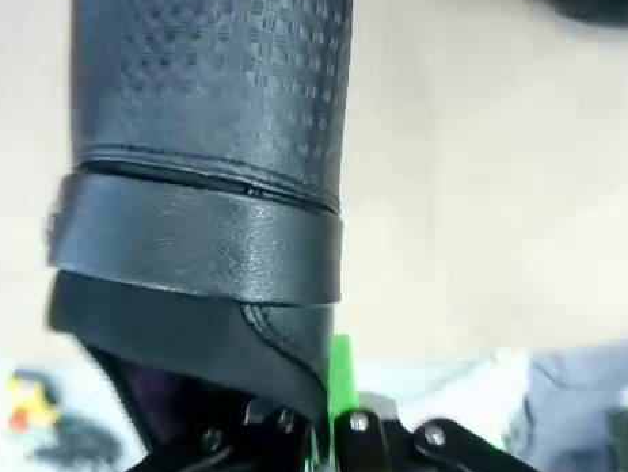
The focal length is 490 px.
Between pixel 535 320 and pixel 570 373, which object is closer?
pixel 535 320

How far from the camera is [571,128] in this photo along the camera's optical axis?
28.2 centimetres

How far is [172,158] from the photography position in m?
0.082

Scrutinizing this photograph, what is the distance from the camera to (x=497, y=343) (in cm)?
40.1

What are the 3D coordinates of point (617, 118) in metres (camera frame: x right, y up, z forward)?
(0.199, 0.076, 0.274)

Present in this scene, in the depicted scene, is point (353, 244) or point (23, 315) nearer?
point (353, 244)

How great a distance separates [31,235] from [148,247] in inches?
13.90

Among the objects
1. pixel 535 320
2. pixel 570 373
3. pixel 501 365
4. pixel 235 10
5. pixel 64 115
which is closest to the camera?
pixel 235 10

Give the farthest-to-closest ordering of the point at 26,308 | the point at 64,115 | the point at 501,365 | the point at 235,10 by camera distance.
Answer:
the point at 501,365 → the point at 26,308 → the point at 64,115 → the point at 235,10

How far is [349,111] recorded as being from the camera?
29.1 cm

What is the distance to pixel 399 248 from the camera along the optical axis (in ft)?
1.140

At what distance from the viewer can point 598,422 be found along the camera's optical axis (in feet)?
6.187

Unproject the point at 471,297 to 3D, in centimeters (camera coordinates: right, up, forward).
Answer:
(12.3, -4.9, 37.0)

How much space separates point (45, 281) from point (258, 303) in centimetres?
38.8

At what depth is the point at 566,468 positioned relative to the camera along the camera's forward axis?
2099mm

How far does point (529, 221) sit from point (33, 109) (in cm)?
36.0

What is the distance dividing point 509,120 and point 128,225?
0.865 ft

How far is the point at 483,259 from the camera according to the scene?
1.142 ft

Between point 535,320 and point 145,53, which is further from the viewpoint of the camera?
point 535,320

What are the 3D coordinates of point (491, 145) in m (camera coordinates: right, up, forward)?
(0.113, 0.057, 0.296)

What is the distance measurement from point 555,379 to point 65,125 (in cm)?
191.0

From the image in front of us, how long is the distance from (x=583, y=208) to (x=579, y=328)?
5.11 inches

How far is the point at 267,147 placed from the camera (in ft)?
0.281
